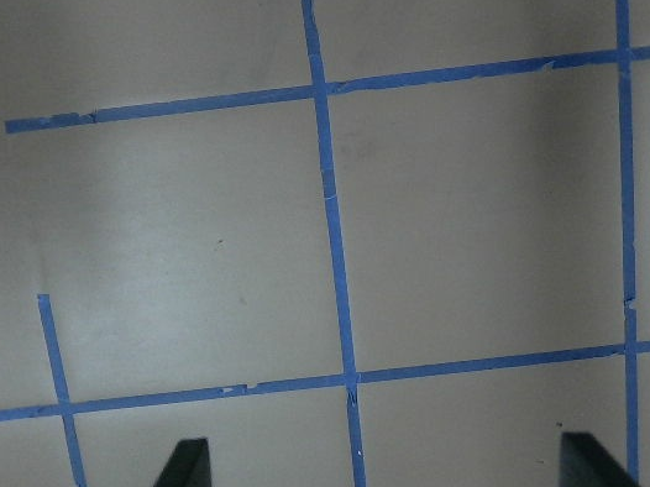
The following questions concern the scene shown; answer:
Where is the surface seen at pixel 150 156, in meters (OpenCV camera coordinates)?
(-0.139, -0.070, 0.462)

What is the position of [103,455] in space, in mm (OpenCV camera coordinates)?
(-194, 186, 508)

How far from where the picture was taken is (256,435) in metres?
0.502

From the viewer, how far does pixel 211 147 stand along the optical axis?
0.460m

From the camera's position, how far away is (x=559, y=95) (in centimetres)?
44.6

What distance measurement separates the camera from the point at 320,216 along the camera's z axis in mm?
467

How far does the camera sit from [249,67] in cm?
44.8

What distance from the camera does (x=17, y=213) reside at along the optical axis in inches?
18.59

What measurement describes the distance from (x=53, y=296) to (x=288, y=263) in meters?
0.198

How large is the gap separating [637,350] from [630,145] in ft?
0.567

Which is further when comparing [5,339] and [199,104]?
[5,339]

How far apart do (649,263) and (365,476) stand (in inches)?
11.88

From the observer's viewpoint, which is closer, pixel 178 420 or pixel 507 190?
pixel 507 190

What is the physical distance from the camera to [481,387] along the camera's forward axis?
19.28 inches

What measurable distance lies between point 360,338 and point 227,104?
21.9cm

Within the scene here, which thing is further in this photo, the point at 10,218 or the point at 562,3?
the point at 10,218

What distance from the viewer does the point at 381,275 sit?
0.475 meters

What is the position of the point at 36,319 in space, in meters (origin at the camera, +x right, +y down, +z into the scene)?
(-0.242, 0.064, 0.488)

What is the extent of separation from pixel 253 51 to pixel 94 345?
27.7cm

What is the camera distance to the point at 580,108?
447mm

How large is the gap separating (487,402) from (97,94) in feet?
1.341
